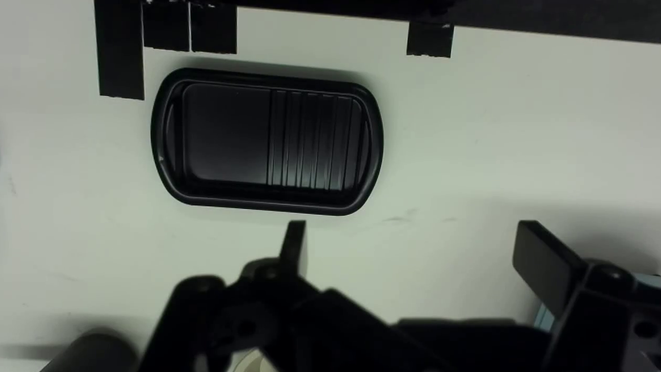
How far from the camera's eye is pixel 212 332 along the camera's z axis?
9.4 centimetres

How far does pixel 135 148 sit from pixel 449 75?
380 mm

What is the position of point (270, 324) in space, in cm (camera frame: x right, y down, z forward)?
(-1.8, 4.2, 11.6)

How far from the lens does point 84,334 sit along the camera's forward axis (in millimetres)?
540

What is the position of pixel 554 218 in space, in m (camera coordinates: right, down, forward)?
(0.290, 0.042, 0.496)

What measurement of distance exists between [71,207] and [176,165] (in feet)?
0.51

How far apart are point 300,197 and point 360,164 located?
83 mm

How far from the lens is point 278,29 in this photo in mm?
427

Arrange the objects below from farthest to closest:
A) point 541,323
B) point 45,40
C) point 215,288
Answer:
point 541,323 → point 45,40 → point 215,288

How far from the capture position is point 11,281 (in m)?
0.52

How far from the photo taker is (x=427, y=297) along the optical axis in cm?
52.7

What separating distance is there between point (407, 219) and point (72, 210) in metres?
0.42

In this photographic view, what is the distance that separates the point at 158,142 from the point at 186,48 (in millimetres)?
110

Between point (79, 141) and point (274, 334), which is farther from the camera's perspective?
point (79, 141)

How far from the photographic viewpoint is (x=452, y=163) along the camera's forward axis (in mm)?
473

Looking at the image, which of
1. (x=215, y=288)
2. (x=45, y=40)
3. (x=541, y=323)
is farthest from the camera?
(x=541, y=323)

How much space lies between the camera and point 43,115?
45.3 cm

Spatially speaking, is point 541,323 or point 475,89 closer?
point 475,89

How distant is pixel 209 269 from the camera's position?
0.51 metres

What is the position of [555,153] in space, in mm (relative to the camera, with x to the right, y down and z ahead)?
(275, -40, 471)

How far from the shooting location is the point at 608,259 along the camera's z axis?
51.6cm

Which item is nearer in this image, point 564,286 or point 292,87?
point 564,286

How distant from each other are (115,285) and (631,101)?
2.248 ft
